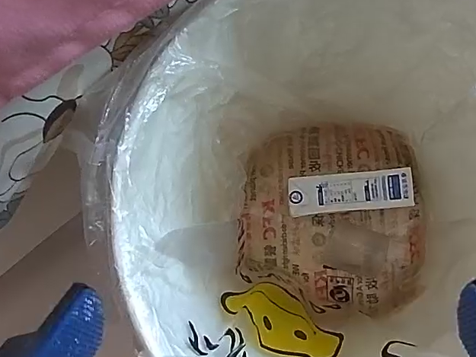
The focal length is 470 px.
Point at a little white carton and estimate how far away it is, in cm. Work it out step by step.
Pixel: (350, 192)
Opposite edges: (288, 197), (413, 186)
Size in pixels = √((413 - 288)² + (197 - 186)²) = 125 px
Physical size ≈ 12.1 cm
Distance = focal length · physical size / size in pixels = 470 · 12.1 / 125 = 45.5 cm
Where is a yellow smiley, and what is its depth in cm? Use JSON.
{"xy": [279, 322], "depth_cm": 33.5}
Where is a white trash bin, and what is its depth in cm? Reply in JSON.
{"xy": [355, 20], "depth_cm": 28.0}
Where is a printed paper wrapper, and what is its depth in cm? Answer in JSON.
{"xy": [324, 256], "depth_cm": 47.2}
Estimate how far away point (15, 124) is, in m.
0.17
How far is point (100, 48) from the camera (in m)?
0.20
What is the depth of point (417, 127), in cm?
39.3
